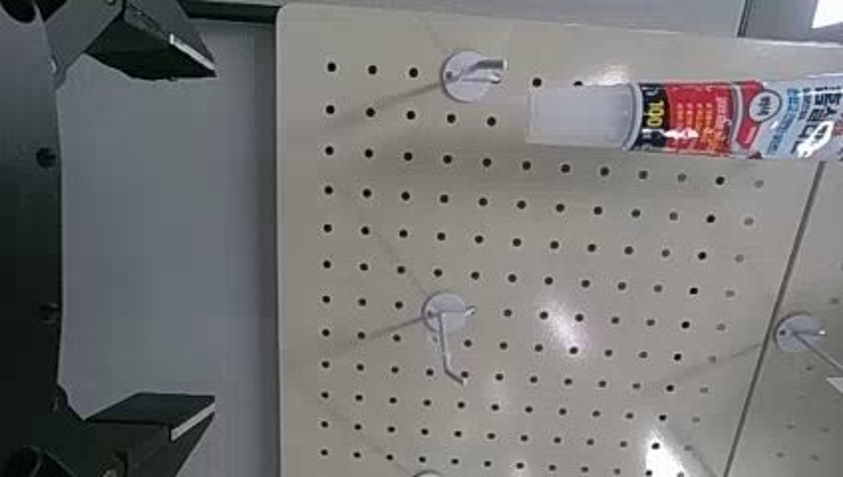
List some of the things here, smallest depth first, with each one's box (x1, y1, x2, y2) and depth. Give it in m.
white pegboard hook: [441, 52, 507, 103], 0.298 m
white pegboard hook: [422, 292, 475, 386], 0.339 m
beige pegboard: [278, 6, 843, 477], 0.341 m
white pegboard hook: [775, 314, 843, 394], 0.346 m
beige pegboard: [732, 163, 843, 477], 0.369 m

